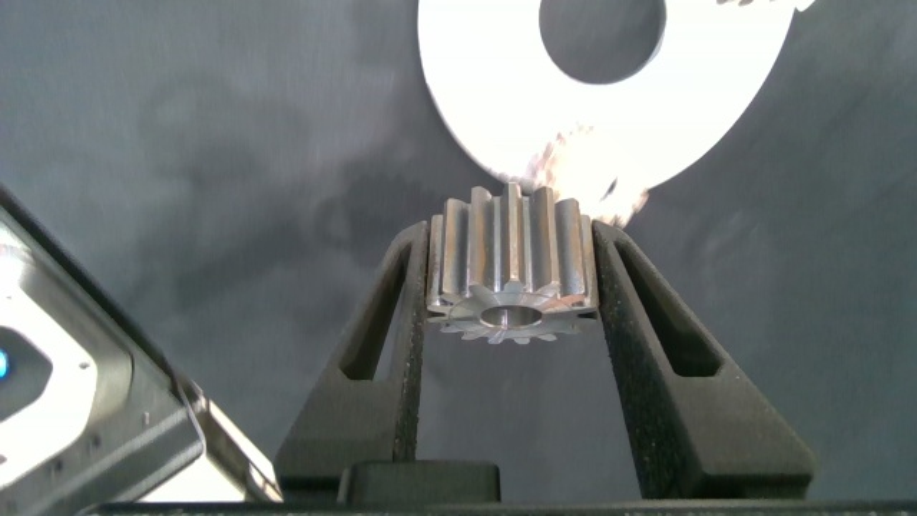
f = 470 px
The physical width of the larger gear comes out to 1.5 in.
